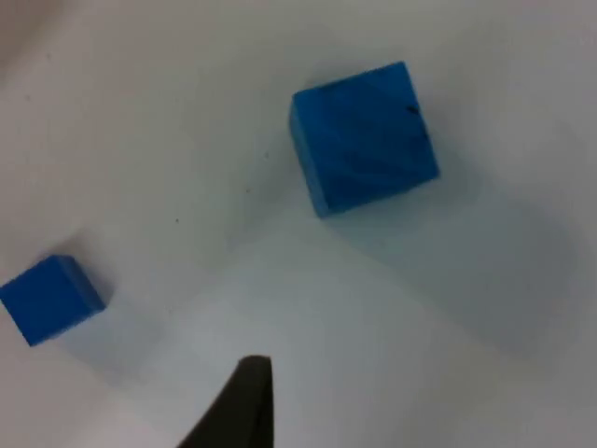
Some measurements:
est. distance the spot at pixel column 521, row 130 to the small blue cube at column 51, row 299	23.5 cm
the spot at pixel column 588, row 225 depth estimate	28.9 cm
